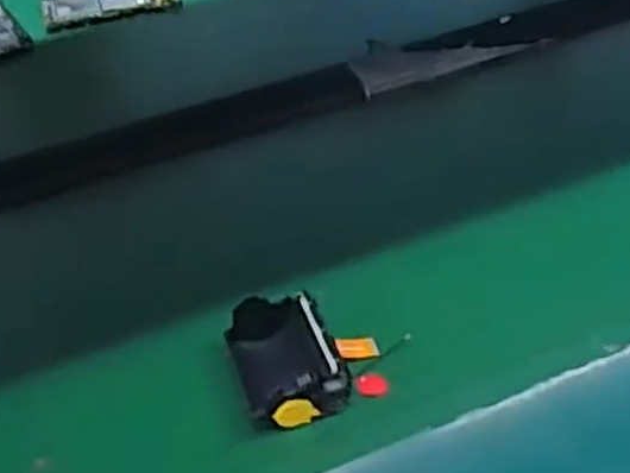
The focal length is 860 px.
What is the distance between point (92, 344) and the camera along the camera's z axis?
54.6 cm

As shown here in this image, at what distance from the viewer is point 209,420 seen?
475 mm

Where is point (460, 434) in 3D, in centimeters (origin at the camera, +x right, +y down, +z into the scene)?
(7.3, 9.9, 43.3)

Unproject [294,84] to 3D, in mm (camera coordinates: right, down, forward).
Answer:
(-16, -117, 665)

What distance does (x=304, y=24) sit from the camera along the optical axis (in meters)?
0.825

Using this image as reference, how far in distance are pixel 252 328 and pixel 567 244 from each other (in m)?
0.233

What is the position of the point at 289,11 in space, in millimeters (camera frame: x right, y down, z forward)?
(-24, -213, 815)

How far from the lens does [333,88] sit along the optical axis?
68.0 cm

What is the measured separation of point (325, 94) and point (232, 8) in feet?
0.598

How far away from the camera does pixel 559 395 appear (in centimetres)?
45.1

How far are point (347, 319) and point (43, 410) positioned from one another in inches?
7.20

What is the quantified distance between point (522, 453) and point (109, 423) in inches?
8.66

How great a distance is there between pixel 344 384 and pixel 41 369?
19.5 centimetres

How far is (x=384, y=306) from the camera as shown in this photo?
0.541 m

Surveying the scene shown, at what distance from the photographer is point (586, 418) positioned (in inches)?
17.45

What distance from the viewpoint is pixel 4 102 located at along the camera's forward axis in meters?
0.765

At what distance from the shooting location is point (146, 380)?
49.6 cm

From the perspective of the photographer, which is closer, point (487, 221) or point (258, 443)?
point (258, 443)

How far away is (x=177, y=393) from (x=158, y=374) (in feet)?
0.065

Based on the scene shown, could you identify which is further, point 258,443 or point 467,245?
point 467,245
